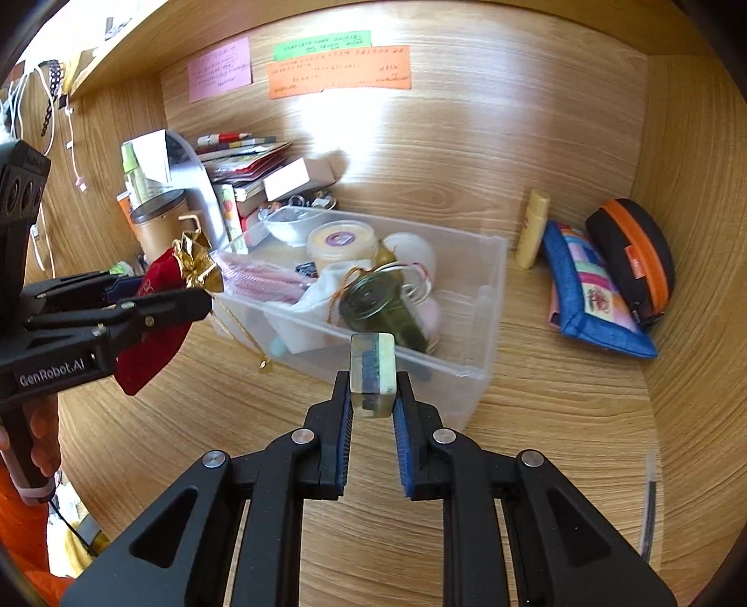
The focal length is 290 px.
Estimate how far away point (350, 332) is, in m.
0.169
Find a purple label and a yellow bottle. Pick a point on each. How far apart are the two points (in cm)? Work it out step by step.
Purple label: at (338, 239), depth: about 27.4 cm
Yellow bottle: at (538, 207), depth: about 28.3 cm
Gap across the image: about 23.5 cm
Depth gap = 28.3 - 27.4 = 0.9 cm
Distance = sqrt(gap across the image^2 + depth gap^2) = sqrt(23.5^2 + 0.9^2) = 23.5 cm
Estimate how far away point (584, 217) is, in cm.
30.2
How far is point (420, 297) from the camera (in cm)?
21.5
